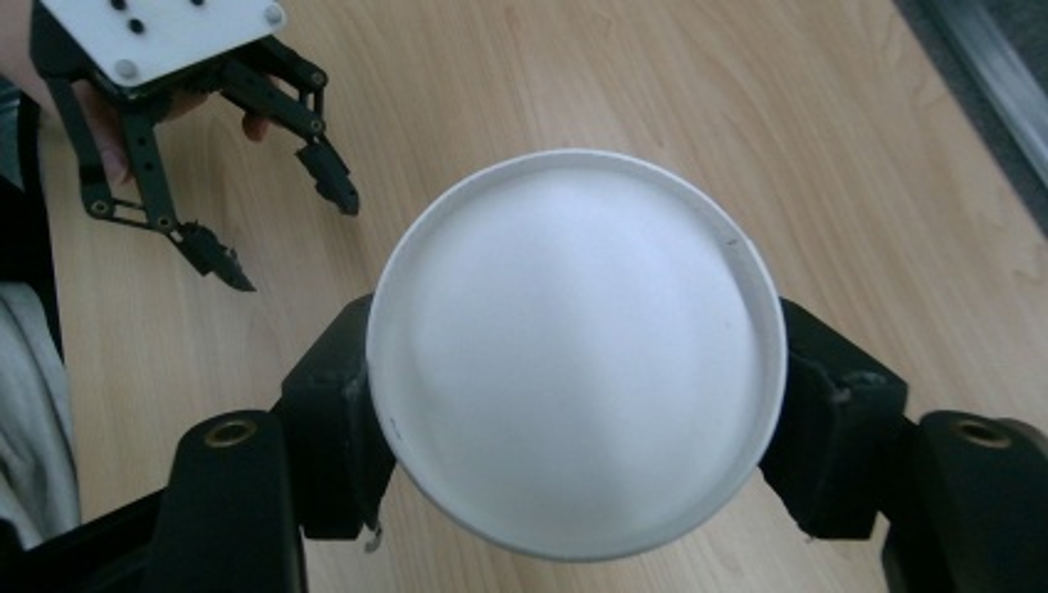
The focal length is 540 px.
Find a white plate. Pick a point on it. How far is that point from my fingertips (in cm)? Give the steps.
Where the fingertips would meet: at (565, 327), depth ≈ 11.2 cm
White plate: at (577, 334), depth ≈ 7.9 cm
Ahead = object depth − fingertip depth = 7.9 − 11.2 = -3.3 cm
Right of the fingertips ≈ -0.1 cm
Down from the fingertips ≈ -0.1 cm
Total distance = √(ahead² + right² + down²) = √((-3.3)² + (-0.1)² + (-0.1)²) = 3.3 cm
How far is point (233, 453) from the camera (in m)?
0.063
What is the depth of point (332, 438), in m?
0.070
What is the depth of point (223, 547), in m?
0.052
